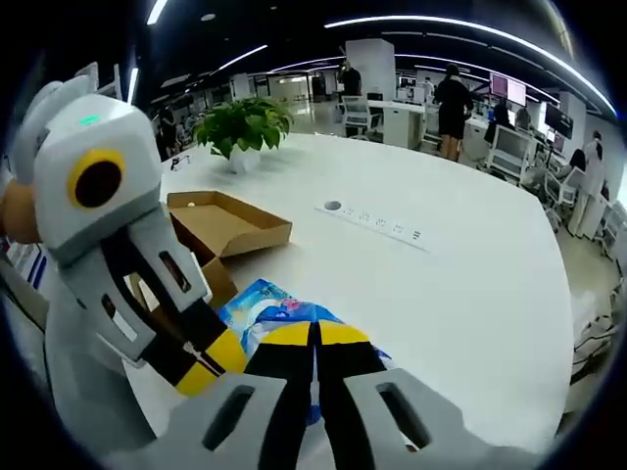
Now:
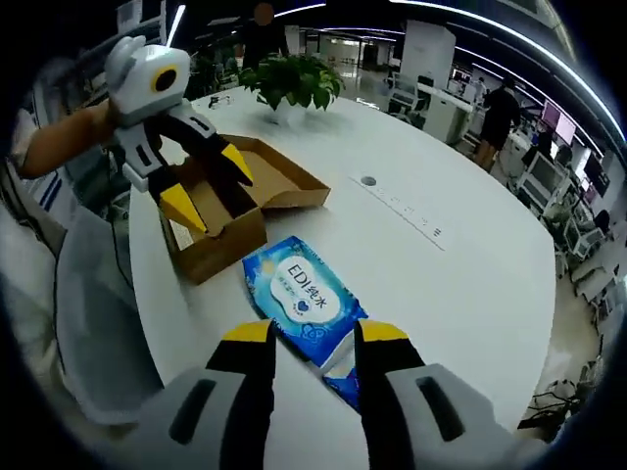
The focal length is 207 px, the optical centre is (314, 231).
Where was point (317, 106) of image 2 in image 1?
[270, 146]
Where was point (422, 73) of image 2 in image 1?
[370, 90]
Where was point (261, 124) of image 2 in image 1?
[219, 177]
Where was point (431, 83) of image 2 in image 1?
[380, 97]
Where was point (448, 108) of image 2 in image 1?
[401, 115]
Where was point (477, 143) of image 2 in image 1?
[438, 140]
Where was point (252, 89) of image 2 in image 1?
[204, 143]
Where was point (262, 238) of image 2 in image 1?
[231, 288]
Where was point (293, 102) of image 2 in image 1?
[244, 147]
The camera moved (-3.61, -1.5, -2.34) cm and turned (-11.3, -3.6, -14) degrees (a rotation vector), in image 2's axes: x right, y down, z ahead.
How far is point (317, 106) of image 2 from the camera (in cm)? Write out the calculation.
Same point in image 1: (270, 146)
Lens distortion: too large to triangulate
Estimated depth ~ 67.5 cm
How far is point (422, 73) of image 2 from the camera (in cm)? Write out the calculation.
Same point in image 1: (370, 90)
Lens distortion: too large to triangulate
Estimated depth ~ 338.1 cm
